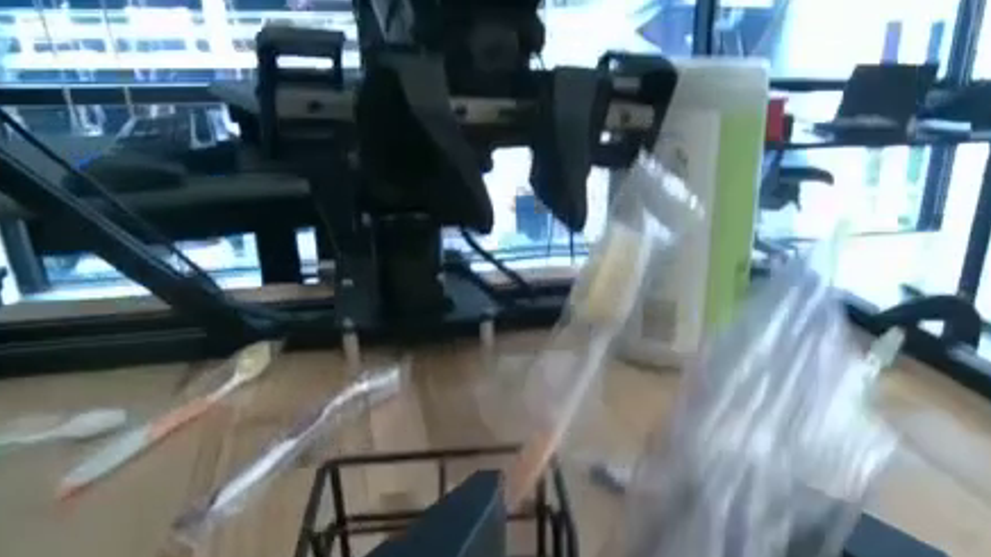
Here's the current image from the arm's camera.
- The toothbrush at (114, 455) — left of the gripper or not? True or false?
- true
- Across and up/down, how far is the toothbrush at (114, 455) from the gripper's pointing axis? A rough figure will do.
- 27cm left and 14cm down
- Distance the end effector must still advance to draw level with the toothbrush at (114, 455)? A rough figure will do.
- about 28cm
